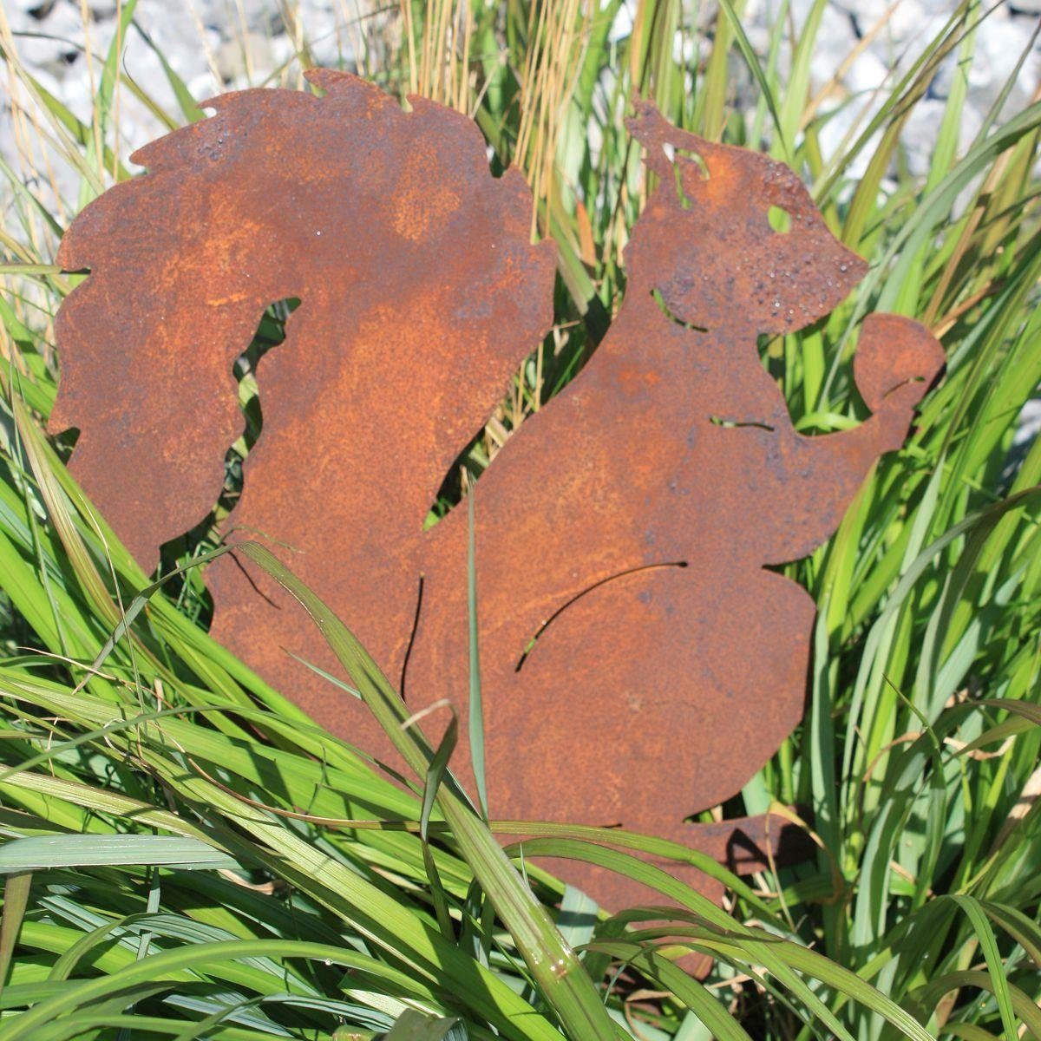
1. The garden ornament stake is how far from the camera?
20.0 inches
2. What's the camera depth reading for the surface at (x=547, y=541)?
19.9 inches
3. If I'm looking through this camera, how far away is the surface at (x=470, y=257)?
19.8 inches
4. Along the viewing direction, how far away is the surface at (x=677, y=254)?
20.0 inches
